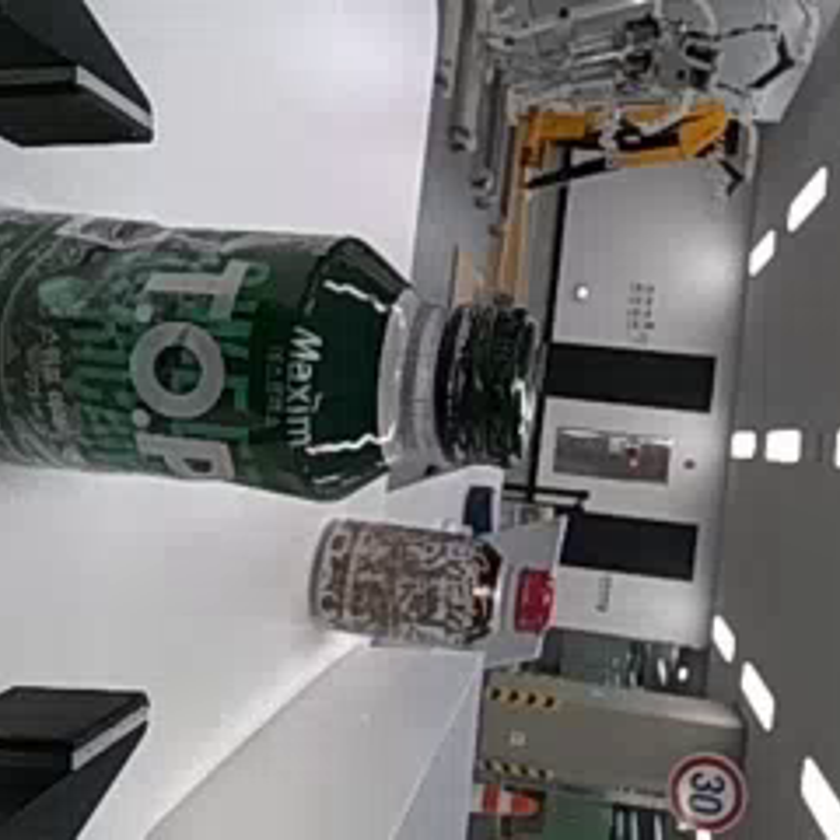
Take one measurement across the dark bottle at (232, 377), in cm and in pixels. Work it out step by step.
True size ~ 5.6 cm
Endpoints: (224, 480), (244, 232)
Apparent size = sqrt((244 - 224)**2 + (480 - 232)**2) = 249 px
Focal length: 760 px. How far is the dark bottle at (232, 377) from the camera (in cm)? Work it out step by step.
Depth = focal length * true size / apparent size = 760 * 5.6 / 249 = 17.1 cm
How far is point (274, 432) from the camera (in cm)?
16.1
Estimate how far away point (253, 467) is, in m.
0.167
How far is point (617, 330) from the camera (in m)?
6.926
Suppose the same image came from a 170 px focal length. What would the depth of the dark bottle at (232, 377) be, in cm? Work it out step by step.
Depth = focal length * true size / apparent size = 170 * 5.6 / 249 = 3.8 cm
